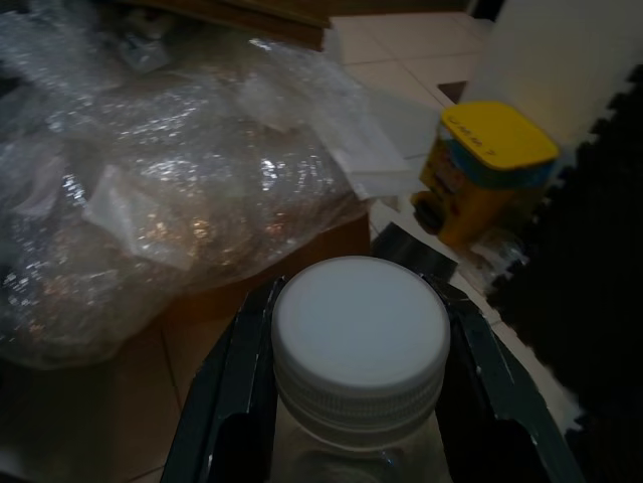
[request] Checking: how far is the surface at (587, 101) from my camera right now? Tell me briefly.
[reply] Close to 83.4 centimetres.
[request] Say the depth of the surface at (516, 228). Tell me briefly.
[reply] Somewhere near 97.6 centimetres.
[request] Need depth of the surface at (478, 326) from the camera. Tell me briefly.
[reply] That's 7.6 centimetres.
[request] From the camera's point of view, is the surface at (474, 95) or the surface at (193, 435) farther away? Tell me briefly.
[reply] The surface at (474, 95), it's more distant.
